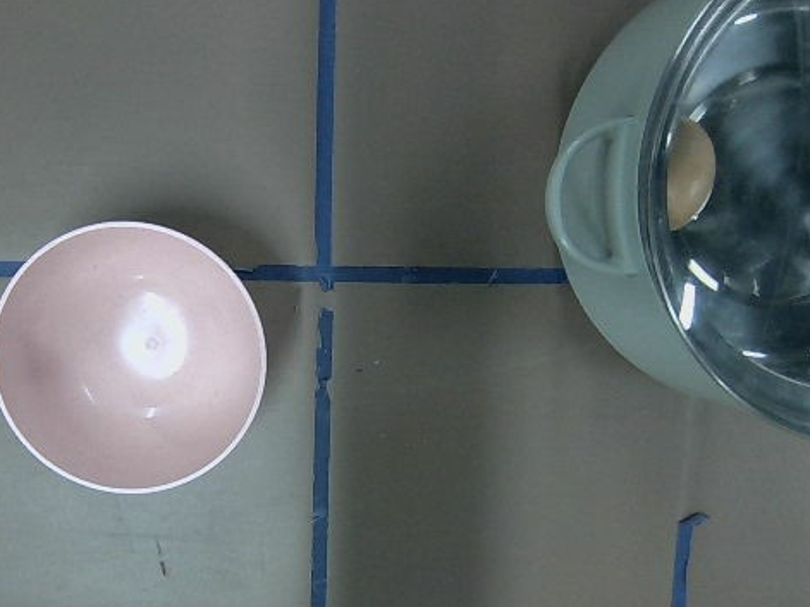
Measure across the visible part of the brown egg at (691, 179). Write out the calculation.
True size ≈ 5.1 cm
Edge pixels: (691, 121), (691, 220)
Size in the image = 220 - 121 = 99 px
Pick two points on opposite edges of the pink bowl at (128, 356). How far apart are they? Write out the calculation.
True size ≈ 14.7 cm
Edge pixels: (128, 222), (128, 492)
Size in the image = 492 - 222 = 270 px
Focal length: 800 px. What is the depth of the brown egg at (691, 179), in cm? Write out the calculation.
Distance = focal length × true size / size in the image = 800 × 5.1 / 99 = 41.2 cm
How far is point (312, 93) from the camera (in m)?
0.472
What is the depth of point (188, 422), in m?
0.482
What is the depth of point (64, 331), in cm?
47.7
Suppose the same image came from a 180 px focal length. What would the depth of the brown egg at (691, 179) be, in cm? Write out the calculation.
Distance = focal length × true size / size in the image = 180 × 5.1 / 99 = 9.3 cm
